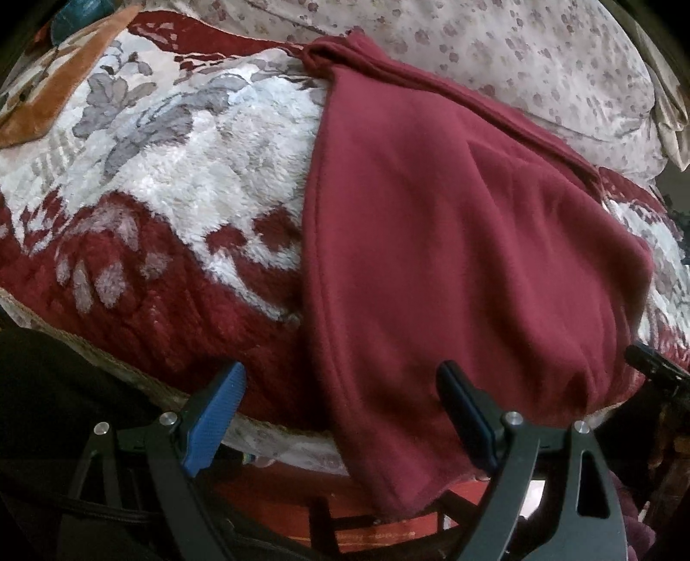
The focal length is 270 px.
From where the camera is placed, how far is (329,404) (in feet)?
0.33

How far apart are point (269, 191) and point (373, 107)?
0.11 metres

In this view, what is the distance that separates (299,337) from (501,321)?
0.10 metres

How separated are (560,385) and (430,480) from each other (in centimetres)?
8.8

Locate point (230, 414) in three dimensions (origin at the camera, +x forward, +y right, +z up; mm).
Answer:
(91, -44, -50)

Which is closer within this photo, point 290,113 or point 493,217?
point 493,217

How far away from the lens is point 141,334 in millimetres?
103

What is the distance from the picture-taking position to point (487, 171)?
14.9 centimetres

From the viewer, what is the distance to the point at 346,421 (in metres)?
0.10

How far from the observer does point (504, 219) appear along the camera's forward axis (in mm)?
137

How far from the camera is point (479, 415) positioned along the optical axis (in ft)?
0.23

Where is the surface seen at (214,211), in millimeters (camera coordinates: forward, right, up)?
(124, -67, 41)

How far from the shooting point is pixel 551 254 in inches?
5.30

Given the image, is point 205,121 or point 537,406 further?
point 205,121

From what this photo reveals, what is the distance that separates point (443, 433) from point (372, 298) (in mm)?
71

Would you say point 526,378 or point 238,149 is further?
point 238,149

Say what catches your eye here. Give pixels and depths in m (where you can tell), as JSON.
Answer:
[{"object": "orange cushion", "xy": [61, 99]}, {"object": "plush red-and-white floral blanket", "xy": [181, 181], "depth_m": 0.123}, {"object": "dark red fleece garment", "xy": [453, 242], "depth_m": 0.127}]

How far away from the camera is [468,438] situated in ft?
0.23
